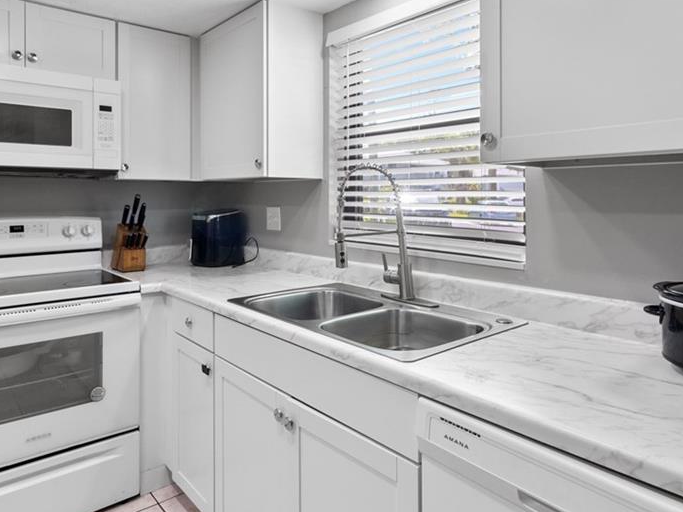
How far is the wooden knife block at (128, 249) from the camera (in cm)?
247.3
